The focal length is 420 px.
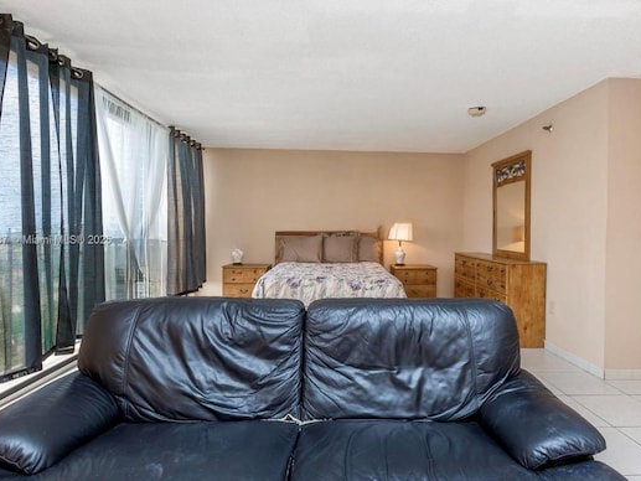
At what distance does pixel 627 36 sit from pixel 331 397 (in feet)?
9.26

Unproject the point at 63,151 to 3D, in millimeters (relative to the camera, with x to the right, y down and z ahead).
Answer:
(-1811, -628, 3078)

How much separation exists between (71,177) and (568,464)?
3414 millimetres

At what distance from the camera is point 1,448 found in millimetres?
1354

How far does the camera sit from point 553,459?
1.29m

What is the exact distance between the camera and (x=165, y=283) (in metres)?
5.12

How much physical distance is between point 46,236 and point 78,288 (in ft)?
1.92

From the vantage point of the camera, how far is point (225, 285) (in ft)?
19.6

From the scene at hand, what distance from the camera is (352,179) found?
640 centimetres

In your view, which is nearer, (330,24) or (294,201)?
(330,24)

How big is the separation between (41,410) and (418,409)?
141 cm

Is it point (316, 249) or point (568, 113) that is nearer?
point (568, 113)

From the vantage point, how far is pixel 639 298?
10.5 feet

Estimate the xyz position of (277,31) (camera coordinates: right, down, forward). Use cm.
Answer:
(-27, -131, 262)

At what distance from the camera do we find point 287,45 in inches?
110

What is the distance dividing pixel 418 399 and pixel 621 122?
295 centimetres

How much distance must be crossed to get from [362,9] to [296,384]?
202 centimetres

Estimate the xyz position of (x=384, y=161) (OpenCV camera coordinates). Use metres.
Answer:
(1.02, -1.23, 6.43)

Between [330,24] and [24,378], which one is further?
[24,378]

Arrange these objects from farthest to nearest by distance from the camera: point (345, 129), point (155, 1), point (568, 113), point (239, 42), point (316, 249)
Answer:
point (316, 249) → point (345, 129) → point (568, 113) → point (239, 42) → point (155, 1)

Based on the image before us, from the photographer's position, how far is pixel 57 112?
299cm

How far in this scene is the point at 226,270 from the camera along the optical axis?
596 cm

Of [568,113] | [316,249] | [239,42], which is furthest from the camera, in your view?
[316,249]
